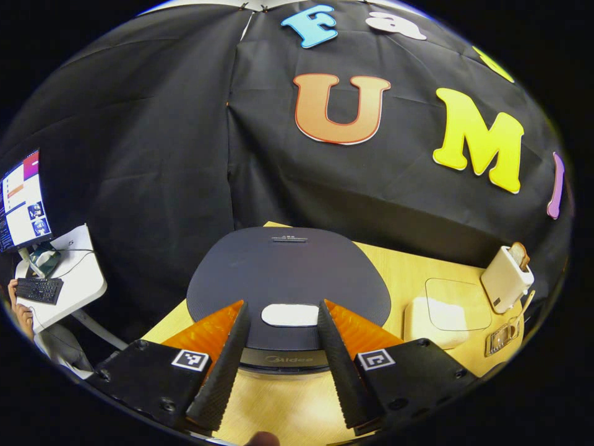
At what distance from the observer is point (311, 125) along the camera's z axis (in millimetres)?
548

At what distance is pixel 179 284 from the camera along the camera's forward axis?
31.46 inches

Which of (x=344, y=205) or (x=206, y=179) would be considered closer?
(x=344, y=205)

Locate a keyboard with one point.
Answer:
(39, 290)

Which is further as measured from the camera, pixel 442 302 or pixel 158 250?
pixel 158 250

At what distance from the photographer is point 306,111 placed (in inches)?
21.31

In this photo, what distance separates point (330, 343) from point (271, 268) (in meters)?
0.118

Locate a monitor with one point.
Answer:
(18,201)

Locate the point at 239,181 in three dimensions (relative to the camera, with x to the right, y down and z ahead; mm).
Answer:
(-225, -186, 737)

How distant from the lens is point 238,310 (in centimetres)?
12.0

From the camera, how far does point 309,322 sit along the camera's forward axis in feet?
0.418

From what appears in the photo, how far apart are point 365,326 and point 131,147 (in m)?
0.812

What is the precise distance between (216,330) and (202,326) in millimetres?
10

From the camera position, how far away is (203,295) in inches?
5.91

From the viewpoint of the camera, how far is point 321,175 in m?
0.570

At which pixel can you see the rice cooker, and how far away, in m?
(288, 266), 0.202 m

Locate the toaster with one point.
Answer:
(504,279)

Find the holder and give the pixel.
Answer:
[503, 337]

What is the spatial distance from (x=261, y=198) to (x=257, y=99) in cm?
44.3

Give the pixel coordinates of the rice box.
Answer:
[448, 310]

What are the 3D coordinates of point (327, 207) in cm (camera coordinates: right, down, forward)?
(9.7, -5.7, 61.4)

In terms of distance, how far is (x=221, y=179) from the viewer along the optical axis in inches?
28.87

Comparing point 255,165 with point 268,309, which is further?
point 255,165
